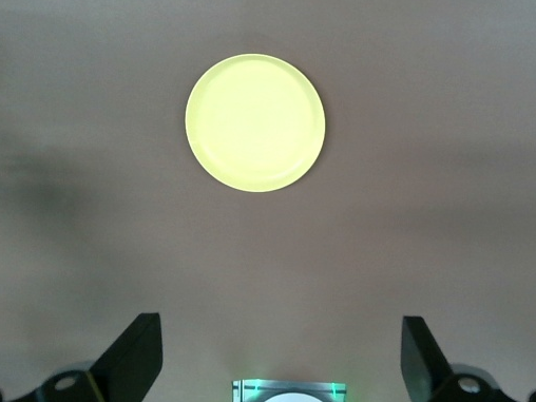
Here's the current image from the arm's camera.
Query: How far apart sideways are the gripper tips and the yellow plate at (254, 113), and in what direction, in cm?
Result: Around 6.3 cm to the left.
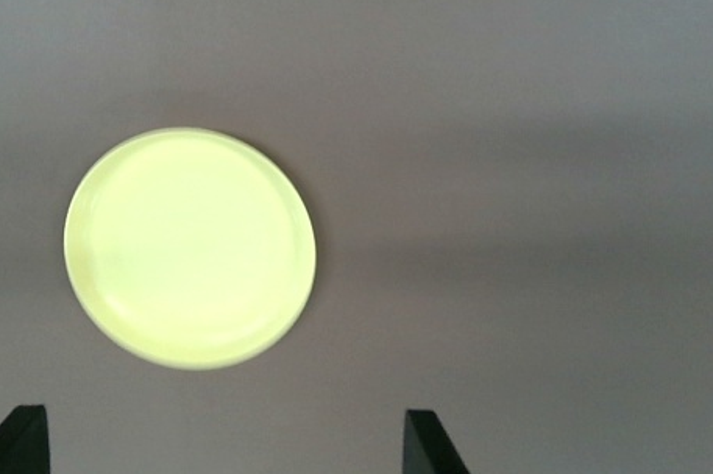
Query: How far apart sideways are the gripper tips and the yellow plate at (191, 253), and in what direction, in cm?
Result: Around 4.7 cm to the left.
